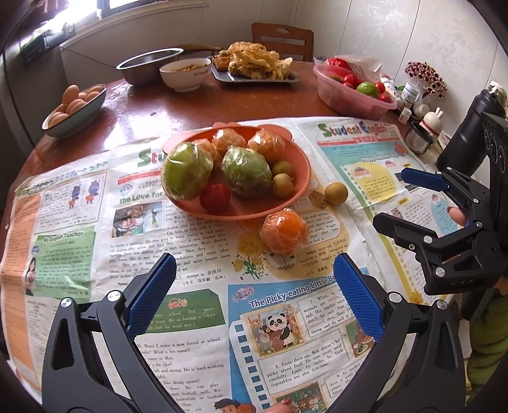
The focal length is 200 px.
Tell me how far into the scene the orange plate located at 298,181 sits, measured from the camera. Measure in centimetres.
20.7 centimetres

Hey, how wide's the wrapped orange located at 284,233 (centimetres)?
3.6 centimetres

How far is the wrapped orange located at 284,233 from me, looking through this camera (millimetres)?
148 millimetres

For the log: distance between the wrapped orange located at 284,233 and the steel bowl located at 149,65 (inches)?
18.4 inches

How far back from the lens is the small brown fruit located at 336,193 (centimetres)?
19.8 centimetres

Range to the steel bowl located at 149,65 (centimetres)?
32.3 centimetres

